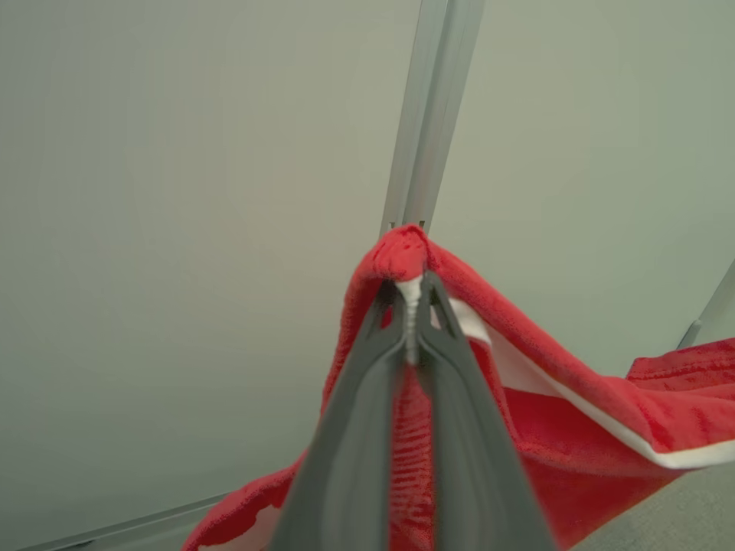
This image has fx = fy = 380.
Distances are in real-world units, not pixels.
<question>How far is the point at [236, 34] to the point at [256, 235]? Use a full sentence.</question>
<answer>Measured in 3D, the distance from the point at [236, 34] to the point at [256, 235] is 7.1 inches.</answer>
<question>Estimate how far from the lens the point at [636, 57] is. Use a full sentence.</question>
<answer>From the viewpoint of this photo, the point at [636, 57] is 18.7 inches away.</answer>
<question>does the camera sit more than 12 inches from the point at [543, 188]
Answer yes or no.</question>
<answer>Yes</answer>
<question>Quick one: depth of the point at [236, 34]? Use a full sentence.</question>
<answer>Along the camera's viewing axis, the point at [236, 34] is 12.0 inches out.</answer>
<question>the depth at the point at [225, 240]? Tell me briefly.</question>
<answer>The depth of the point at [225, 240] is 15.1 inches.</answer>
<question>Which is farther from the spot the photo was taken from, the point at [683, 223] or the point at [256, 235]? Use a full sentence.</question>
<answer>In this photo, of the point at [683, 223] and the point at [256, 235], the more distant one is the point at [683, 223].</answer>
